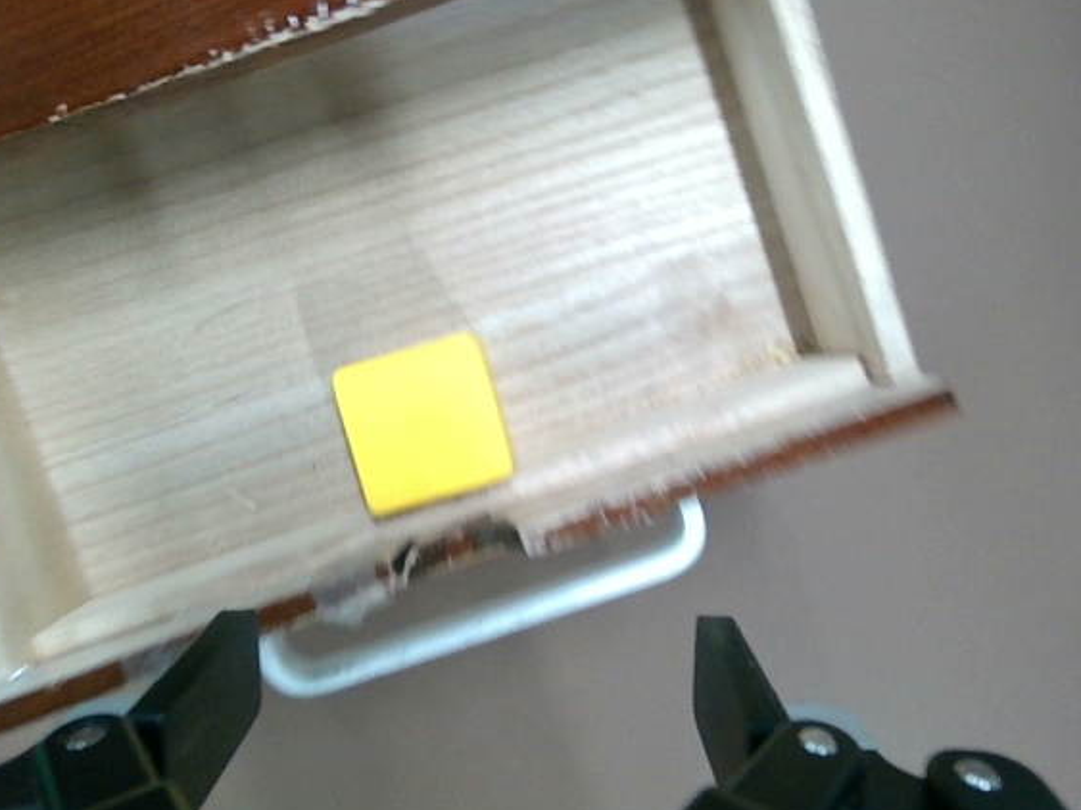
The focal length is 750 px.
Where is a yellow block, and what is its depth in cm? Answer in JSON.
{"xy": [419, 407], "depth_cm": 24.0}
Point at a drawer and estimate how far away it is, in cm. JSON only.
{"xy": [586, 164], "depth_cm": 28.7}
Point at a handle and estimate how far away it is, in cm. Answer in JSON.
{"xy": [294, 672], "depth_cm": 26.1}
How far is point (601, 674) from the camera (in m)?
0.40
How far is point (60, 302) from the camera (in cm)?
28.5
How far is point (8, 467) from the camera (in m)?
0.27
